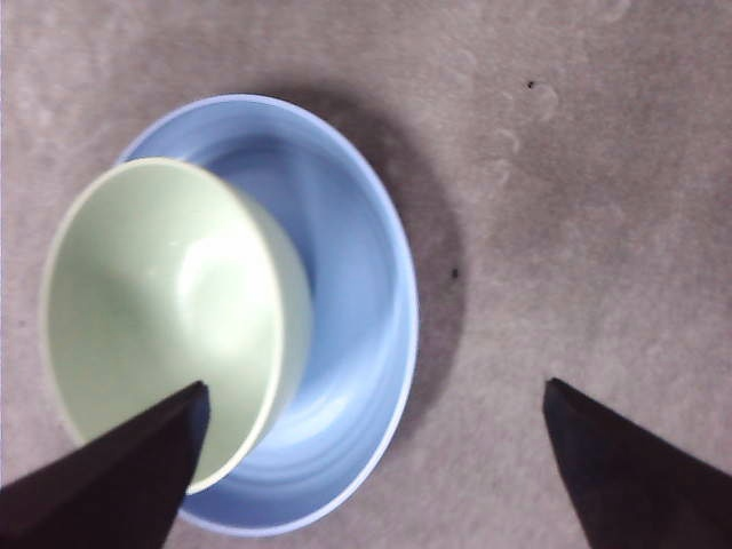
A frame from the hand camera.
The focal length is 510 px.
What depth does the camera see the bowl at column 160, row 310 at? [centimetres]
Close to 27.7 centimetres.
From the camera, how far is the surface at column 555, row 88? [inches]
Estimated at 7.8 inches.
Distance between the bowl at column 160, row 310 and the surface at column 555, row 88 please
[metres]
Estimated: 0.219 metres.
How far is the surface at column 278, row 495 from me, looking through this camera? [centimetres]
It's about 24.0 centimetres away.
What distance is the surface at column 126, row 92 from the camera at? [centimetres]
That's 29.7 centimetres.
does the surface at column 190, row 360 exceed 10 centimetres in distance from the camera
Yes
